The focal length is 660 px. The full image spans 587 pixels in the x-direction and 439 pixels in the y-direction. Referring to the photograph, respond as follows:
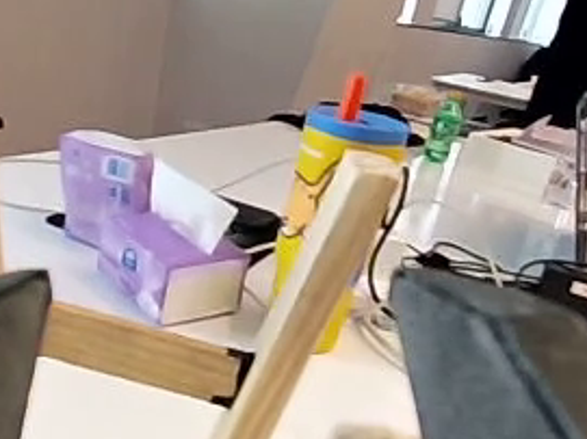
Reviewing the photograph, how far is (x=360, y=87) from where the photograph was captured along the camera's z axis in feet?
1.74

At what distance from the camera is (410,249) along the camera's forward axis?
0.91 m

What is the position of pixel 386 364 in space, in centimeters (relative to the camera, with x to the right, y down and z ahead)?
(8.4, 13.3, 60.8)

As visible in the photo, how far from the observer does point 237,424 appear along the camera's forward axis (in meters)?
0.25

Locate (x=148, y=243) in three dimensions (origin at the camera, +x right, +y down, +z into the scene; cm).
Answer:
(-13.1, 2.1, 58.2)

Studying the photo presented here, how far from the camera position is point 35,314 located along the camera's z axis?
0.09m

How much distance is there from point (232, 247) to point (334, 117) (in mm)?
158

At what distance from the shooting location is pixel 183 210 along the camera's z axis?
0.60 metres

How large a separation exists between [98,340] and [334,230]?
0.358ft

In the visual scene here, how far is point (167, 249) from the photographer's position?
57.9 centimetres

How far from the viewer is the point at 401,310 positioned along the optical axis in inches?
3.83

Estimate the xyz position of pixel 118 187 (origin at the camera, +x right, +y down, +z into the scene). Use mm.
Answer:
(-176, -33, 645)

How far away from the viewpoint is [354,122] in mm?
528

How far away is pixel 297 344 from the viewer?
0.761ft

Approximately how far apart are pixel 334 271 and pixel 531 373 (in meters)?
0.15
